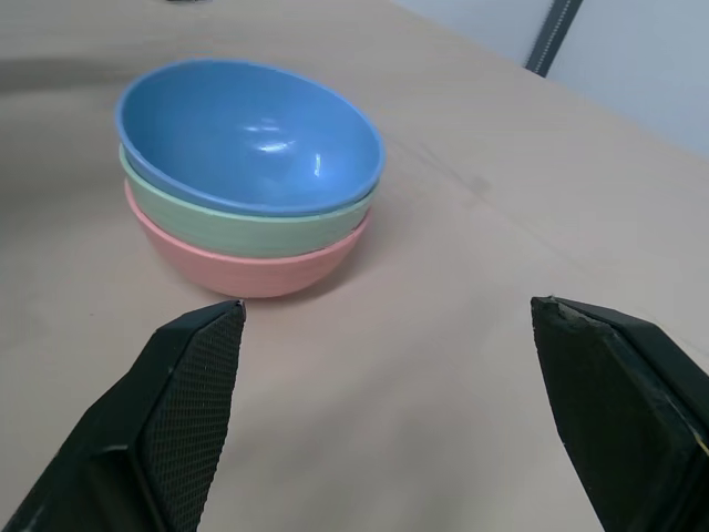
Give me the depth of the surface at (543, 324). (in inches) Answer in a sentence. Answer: The surface at (543, 324) lies at roughly 3.7 in from the camera.
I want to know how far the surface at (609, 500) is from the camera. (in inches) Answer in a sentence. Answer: In camera coordinates, the surface at (609, 500) has a depth of 2.7 in.
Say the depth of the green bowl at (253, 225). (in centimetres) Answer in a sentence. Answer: The green bowl at (253, 225) is at a depth of 19.8 cm.
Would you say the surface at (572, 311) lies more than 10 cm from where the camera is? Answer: no
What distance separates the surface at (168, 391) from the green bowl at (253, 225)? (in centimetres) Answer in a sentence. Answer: The segment joining the surface at (168, 391) and the green bowl at (253, 225) has a length of 14.1 cm.
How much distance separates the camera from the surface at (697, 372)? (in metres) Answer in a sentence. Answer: The surface at (697, 372) lies at roughly 0.064 m from the camera.
